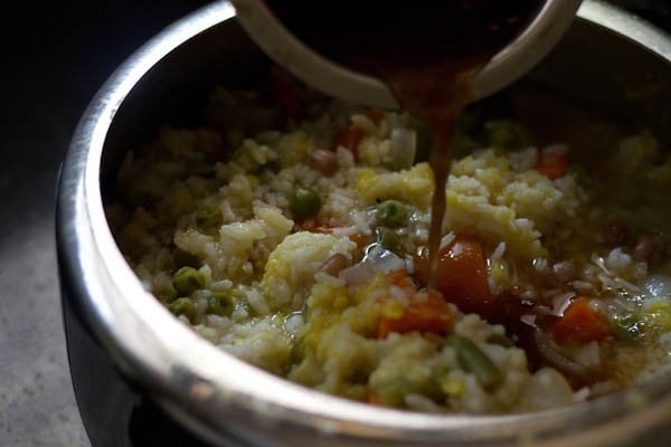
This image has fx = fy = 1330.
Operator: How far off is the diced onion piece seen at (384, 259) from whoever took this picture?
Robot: 35.9 cm
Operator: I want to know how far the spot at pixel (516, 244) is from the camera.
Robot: 36.6 cm
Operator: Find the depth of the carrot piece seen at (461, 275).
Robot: 35.4 cm
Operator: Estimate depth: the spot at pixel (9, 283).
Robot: 42.7 cm
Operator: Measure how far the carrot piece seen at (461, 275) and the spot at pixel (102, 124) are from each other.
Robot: 10.3 cm
